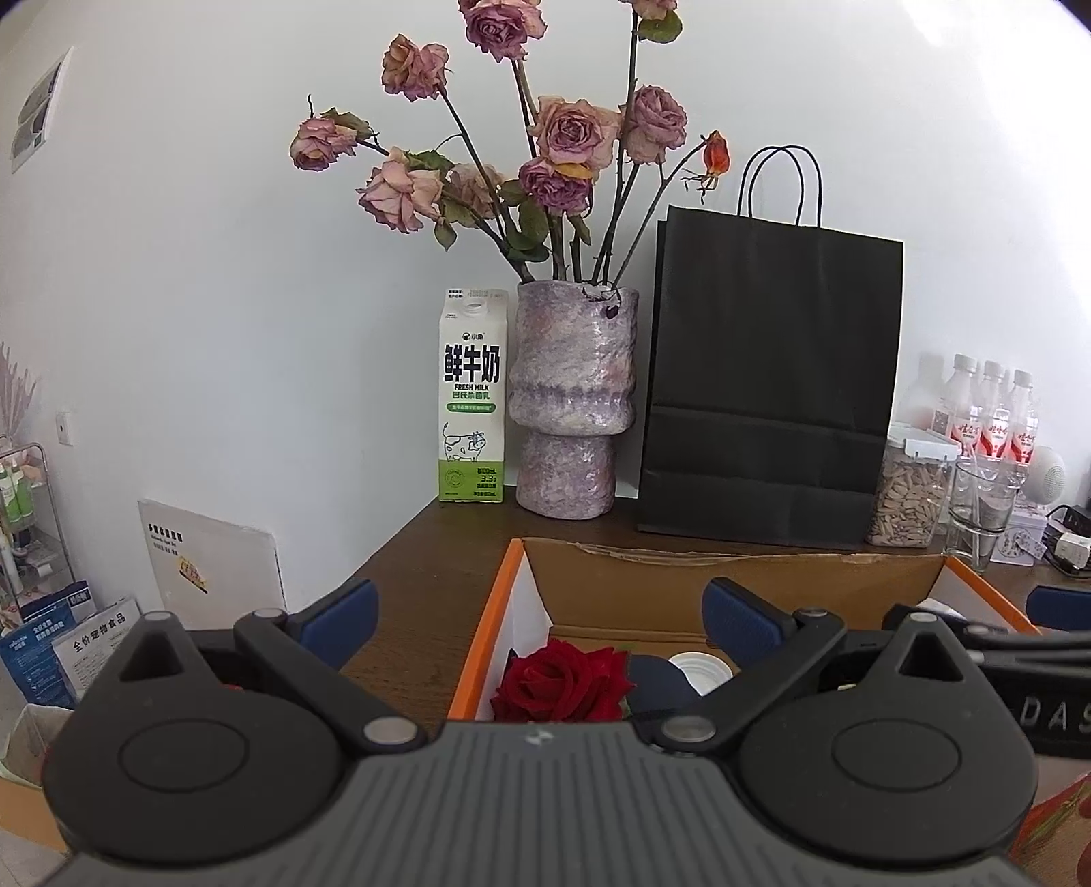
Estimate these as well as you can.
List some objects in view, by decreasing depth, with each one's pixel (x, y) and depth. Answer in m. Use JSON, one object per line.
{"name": "milk carton", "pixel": [473, 350], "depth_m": 0.525}
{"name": "purple ceramic vase", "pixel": [572, 372], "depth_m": 0.480}
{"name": "dried pink rose", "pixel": [466, 183], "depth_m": 0.469}
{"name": "clear plastic bottle", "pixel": [957, 417], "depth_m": 0.466}
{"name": "black paper bag", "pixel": [775, 345], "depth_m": 0.454}
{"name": "clear plastic jar", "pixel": [914, 477], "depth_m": 0.443}
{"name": "white round lid", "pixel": [916, 443], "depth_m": 0.428}
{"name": "dried pink rose", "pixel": [318, 142], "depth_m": 0.391}
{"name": "dried pink rose", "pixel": [556, 193], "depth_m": 0.381}
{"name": "dried pink rose", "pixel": [394, 194], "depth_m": 0.367}
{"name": "dried pink rose", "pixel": [410, 70], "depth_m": 0.353}
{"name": "dried pink rose", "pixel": [658, 123], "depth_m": 0.351}
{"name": "dried pink rose", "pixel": [579, 132], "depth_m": 0.341}
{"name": "white round lid", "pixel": [705, 673], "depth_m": 0.271}
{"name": "red rose", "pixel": [559, 681], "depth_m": 0.179}

